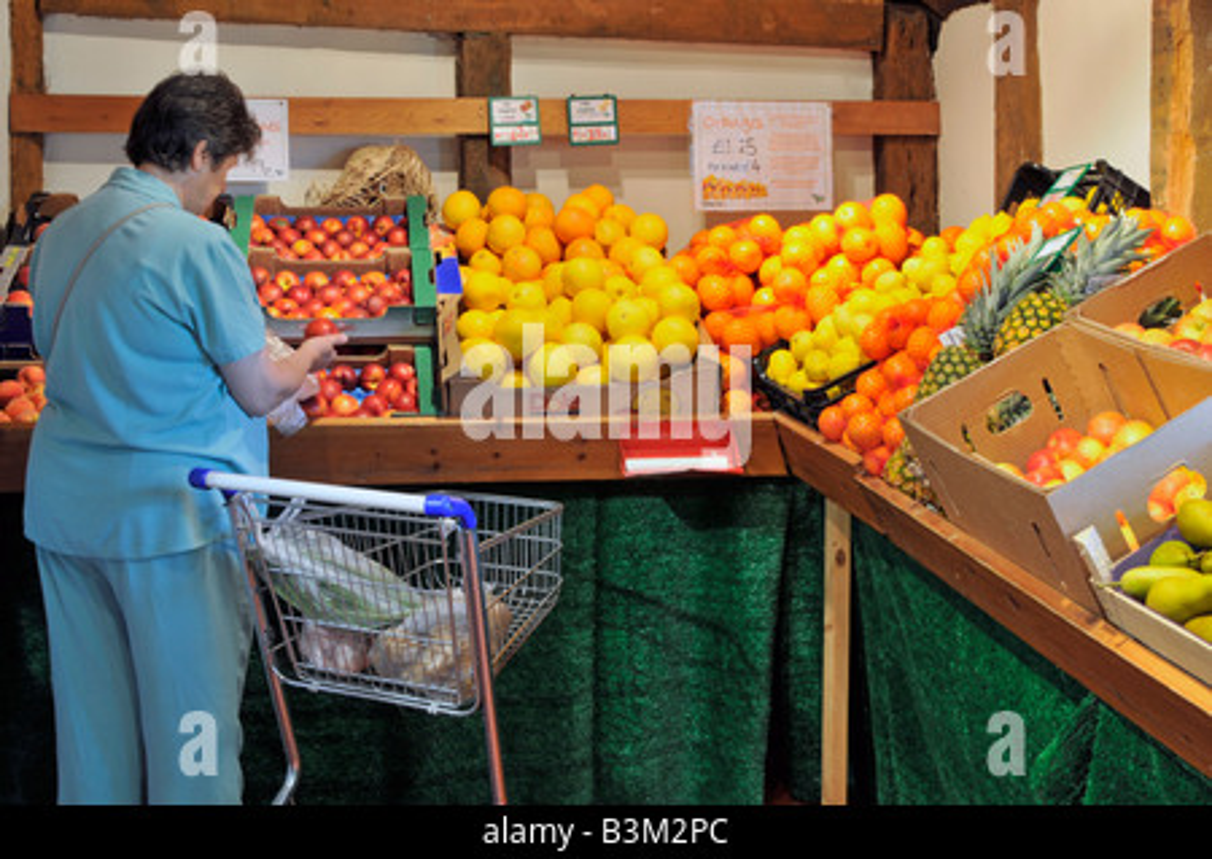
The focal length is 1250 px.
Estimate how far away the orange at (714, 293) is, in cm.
369.5
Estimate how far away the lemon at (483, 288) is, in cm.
365.0
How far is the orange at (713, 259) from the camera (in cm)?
382.2
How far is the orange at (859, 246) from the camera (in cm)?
368.0
